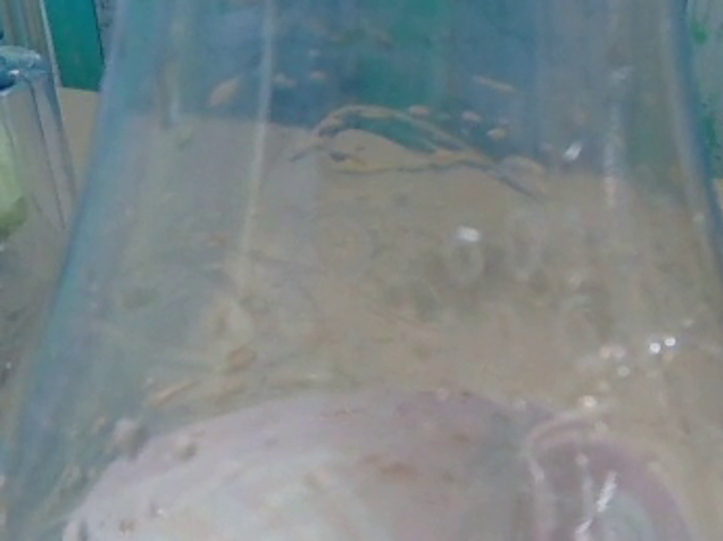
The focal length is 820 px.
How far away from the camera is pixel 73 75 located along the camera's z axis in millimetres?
779

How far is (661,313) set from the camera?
405mm

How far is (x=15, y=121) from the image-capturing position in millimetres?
244

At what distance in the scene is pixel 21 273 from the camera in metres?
0.263

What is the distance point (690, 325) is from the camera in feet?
1.319

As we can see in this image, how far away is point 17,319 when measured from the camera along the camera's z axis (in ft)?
0.884
